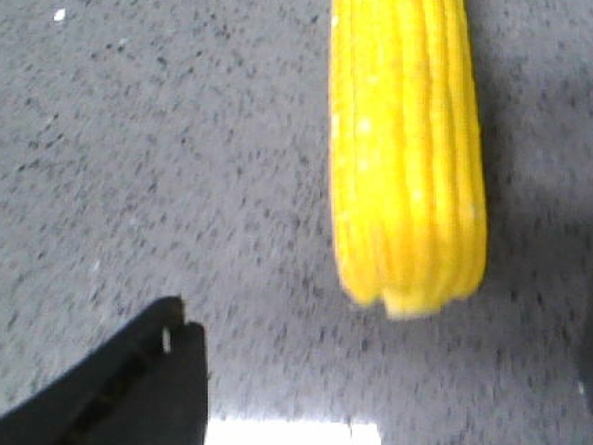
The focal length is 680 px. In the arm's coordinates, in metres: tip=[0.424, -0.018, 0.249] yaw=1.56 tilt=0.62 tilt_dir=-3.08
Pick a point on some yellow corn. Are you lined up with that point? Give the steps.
Yellow corn: pixel (403, 136)
Where the gripper would land if lowered vertically: (411, 338)
Offset right in the image ≈ 0.000 m
Offset up in the image ≈ 0.062 m
Image right, in the arm's axes = (cos(yaw), sin(yaw)) = (cos(1.56), sin(1.56)) = (0.011, 1.000)
Image up, in the arm's axes = (-sin(yaw), cos(yaw)) = (-1.000, 0.011)
Move = offset right * image right + offset up * image up = 0.000 * (0.011, 1.000) + 0.062 * (-1.000, 0.011) = (-0.062, 0.001) m
Target = tip + move = (0.424, -0.018) + (-0.062, 0.001) = (0.362, -0.017) m
Length of the move = sqrt((-0.062)^2 + 0.001^2) = 0.062 m
Lined up (within 0.02 m)? 0.062 >= 0.02, so no
